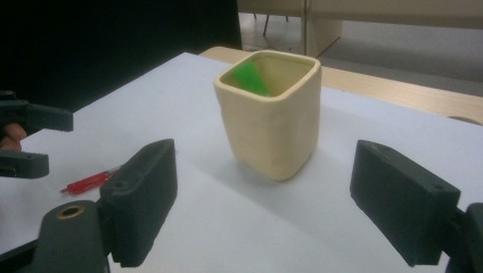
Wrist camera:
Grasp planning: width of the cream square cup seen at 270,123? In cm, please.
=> The cream square cup seen at 270,123 is approximately 9.6 cm in width.
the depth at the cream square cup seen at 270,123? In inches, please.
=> The cream square cup seen at 270,123 has a depth from the camera of 8.4 in.
